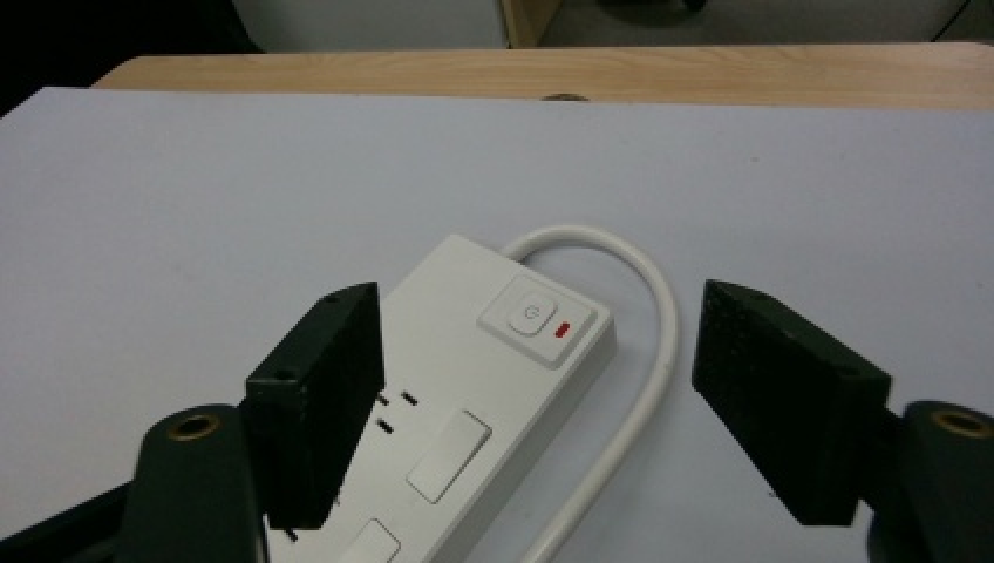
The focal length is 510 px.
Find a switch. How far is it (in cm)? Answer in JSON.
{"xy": [465, 435], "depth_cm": 16.8}
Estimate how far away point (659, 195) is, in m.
0.248
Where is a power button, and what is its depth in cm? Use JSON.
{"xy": [528, 315], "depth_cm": 19.0}
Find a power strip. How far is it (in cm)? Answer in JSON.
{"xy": [498, 341], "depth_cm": 18.9}
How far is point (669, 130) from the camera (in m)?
0.276
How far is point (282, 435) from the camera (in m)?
0.071
